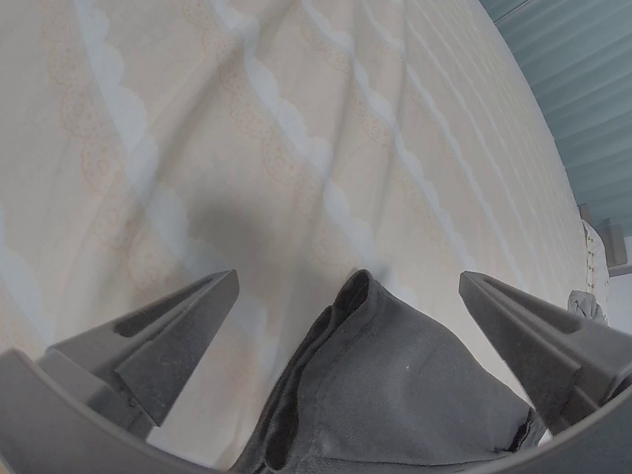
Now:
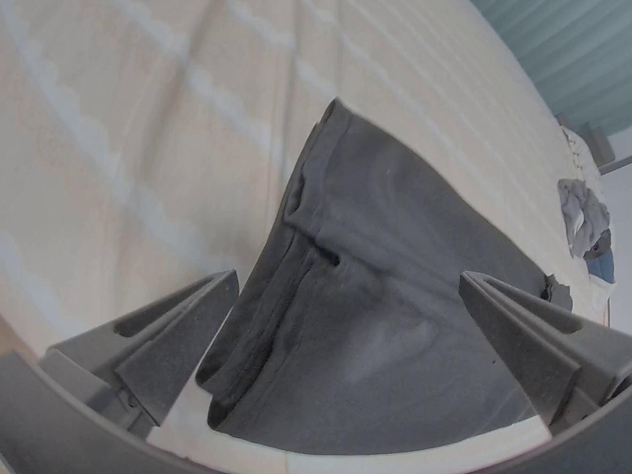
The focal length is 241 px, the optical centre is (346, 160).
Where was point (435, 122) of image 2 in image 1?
[475, 261]
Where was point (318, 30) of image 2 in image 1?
[368, 129]
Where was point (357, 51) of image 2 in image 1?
[411, 164]
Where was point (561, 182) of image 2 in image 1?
[573, 295]
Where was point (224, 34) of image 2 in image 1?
[227, 130]
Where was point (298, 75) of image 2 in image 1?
[324, 213]
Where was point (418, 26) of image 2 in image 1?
[481, 117]
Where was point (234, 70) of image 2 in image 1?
[228, 203]
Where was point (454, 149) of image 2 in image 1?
hidden
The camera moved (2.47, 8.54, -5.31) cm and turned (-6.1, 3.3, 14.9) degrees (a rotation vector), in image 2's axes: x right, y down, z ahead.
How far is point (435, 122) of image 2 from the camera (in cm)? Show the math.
Same point in image 1: (475, 261)
Lens distortion: too large to triangulate
Estimated depth ≈ 27.1 cm
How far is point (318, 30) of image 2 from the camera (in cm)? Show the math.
Same point in image 1: (368, 129)
Lens distortion: too large to triangulate
Estimated depth ≈ 21.5 cm
